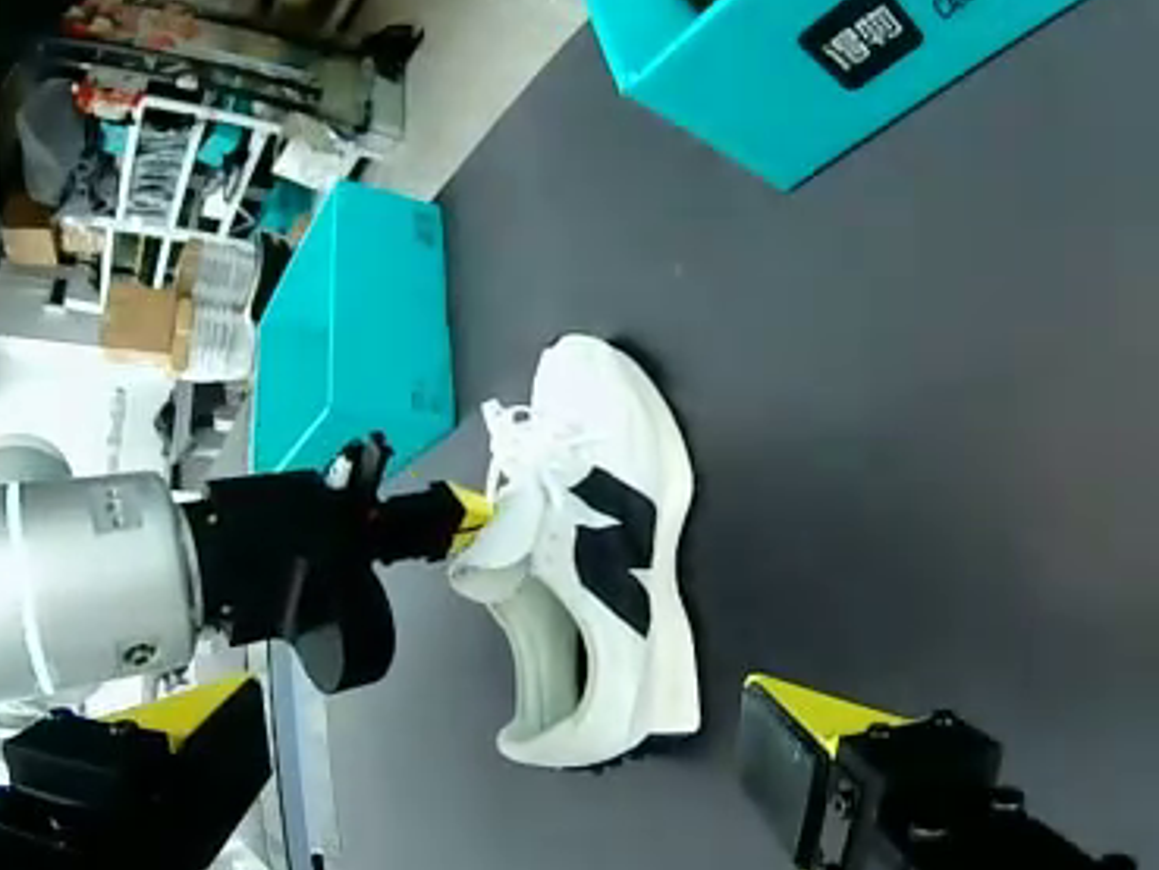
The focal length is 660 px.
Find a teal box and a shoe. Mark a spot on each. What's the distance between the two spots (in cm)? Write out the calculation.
Teal box: at (353, 331), depth ≈ 65.2 cm
Shoe: at (570, 566), depth ≈ 38.3 cm
Gap across the image ≈ 26.9 cm
Depth gap = 65.2 − 38.3 = 26.9 cm
Straight-line distance = √(gap across the image² + depth gap²) = √(26.9² + 26.9²) = 38.0 cm
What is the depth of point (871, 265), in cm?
31.3
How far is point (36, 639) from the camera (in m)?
0.22
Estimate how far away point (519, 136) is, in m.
0.64
